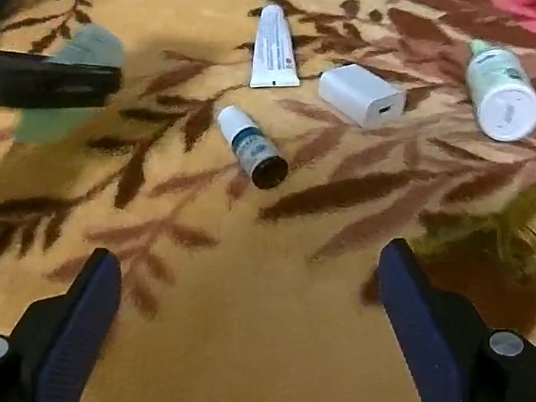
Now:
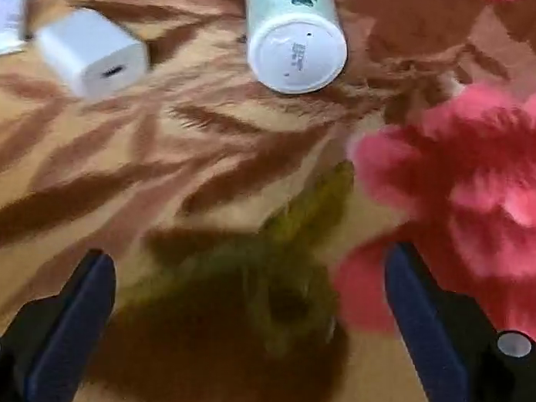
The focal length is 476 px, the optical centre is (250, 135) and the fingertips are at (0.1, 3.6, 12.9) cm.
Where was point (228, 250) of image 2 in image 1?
[473, 225]
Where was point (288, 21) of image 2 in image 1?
[509, 89]
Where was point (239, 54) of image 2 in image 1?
[462, 111]
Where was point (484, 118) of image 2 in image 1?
out of view
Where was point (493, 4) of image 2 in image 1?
out of view
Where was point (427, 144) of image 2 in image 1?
out of view
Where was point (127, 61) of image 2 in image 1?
[393, 104]
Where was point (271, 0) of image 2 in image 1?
[494, 74]
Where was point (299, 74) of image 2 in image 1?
[508, 127]
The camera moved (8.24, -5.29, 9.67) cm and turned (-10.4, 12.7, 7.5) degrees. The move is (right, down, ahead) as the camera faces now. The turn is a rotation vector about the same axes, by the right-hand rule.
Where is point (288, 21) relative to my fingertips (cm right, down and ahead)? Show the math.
In image 1: (509, 89)
Lens distortion: too large to triangulate
Depth by eye ≈ 20.8 cm
Right of the camera = (x - centre x) * depth / focal length = (288 - 250) * 20.8 / 476 = 1.7 cm
Down from the camera = (y - centre y) * depth / focal length = (21 - 135) * 20.8 / 476 = -5.0 cm
Offset = (right, down, depth) - fingertips = (1.7, -5.0, 20.8) - (0.1, 3.6, 12.9) = (1.6, -8.6, 7.9) cm
Would closing now pinch that exact spot? no
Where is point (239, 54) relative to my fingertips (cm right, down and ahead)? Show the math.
In image 1: (462, 111)
Lens distortion: too large to triangulate
Depth by eye ≈ 25.6 cm
Right of the camera = (x - centre x) * depth / focal length = (239 - 250) * 25.6 / 476 = -0.6 cm
Down from the camera = (y - centre y) * depth / focal length = (54 - 135) * 25.6 / 476 = -4.4 cm
Offset = (right, down, depth) - fingertips = (-0.6, -4.4, 25.6) - (0.1, 3.6, 12.9) = (-0.7, -8.0, 12.7) cm
Would closing now pinch that exact spot? no
